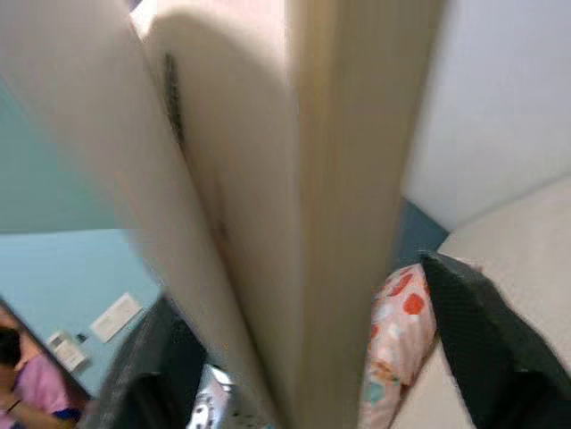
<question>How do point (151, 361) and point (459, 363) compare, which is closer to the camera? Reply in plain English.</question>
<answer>Point (151, 361) is closest.</answer>
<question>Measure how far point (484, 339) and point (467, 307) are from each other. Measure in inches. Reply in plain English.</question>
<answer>Around 0.3 in, point to point.</answer>
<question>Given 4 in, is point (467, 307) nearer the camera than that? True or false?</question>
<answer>True</answer>
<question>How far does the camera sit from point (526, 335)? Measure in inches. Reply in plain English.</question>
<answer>I'd estimate 2.9 in.</answer>
